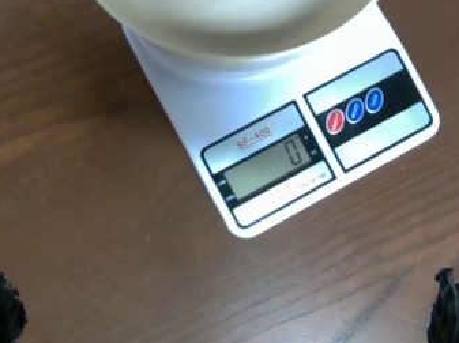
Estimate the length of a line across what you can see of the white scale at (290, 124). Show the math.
Real size ≈ 15.0 cm
Opposite edges: (181, 138), (390, 27)
Size in the image = √((390 - 181)² + (138 - 27)²) = 237 px
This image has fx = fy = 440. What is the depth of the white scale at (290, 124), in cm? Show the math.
Distance = focal length × real size / size in the image = 440 × 15.0 / 237 = 27.8 cm
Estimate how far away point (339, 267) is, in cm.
28.0
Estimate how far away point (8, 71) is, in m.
0.299
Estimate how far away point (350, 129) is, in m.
0.276
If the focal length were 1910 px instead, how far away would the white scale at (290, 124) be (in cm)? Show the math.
Distance = focal length × real size / size in the image = 1910 × 15.0 / 237 = 120.9 cm
